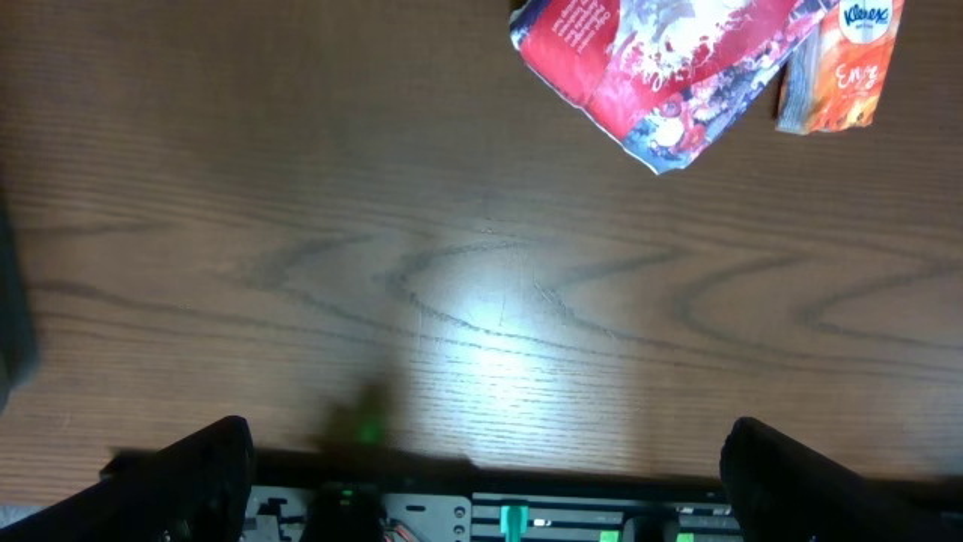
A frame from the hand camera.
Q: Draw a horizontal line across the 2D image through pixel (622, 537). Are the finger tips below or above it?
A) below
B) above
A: B
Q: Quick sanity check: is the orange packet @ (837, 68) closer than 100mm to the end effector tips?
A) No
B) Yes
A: A
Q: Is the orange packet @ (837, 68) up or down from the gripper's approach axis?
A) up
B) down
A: A
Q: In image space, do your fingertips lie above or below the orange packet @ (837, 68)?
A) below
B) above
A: A
